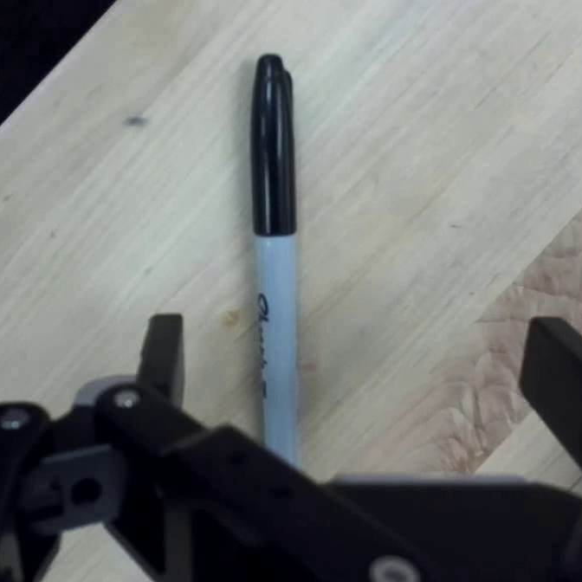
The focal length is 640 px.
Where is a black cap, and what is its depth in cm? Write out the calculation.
Location: (273, 95)
Opposite edges: (270, 54), (274, 234)
Size in the image = √((274 - 270)² + (234 - 54)²) = 180 px
True size ≈ 5.0 cm
Depth = focal length · true size / size in the image = 640 · 5.0 / 180 = 17.8 cm
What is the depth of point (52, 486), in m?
0.11
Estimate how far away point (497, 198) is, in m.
0.21
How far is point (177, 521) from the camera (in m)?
0.10
